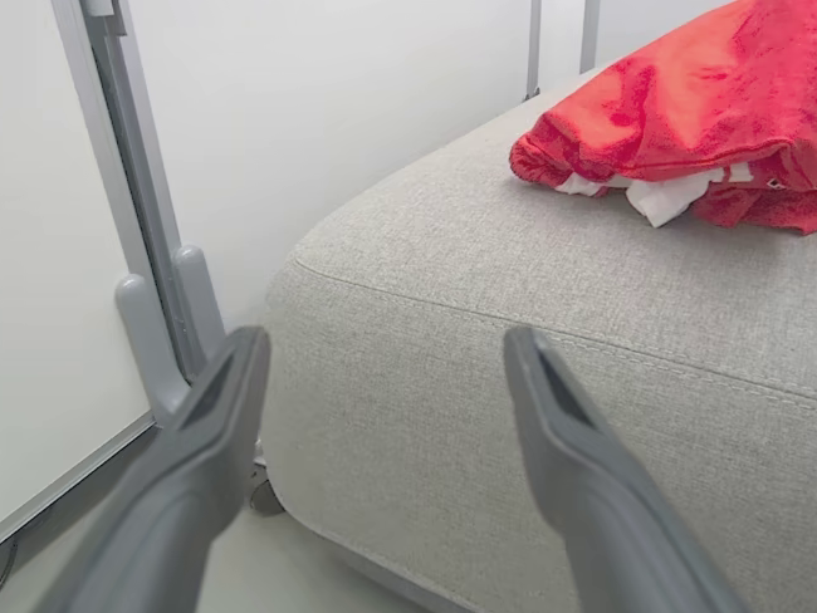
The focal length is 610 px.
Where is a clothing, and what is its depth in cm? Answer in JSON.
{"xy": [730, 82], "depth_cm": 32.6}
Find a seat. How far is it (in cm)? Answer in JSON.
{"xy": [730, 395], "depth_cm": 28.3}
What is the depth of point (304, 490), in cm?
47.3
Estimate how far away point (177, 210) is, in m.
0.68
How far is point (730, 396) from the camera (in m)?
0.28
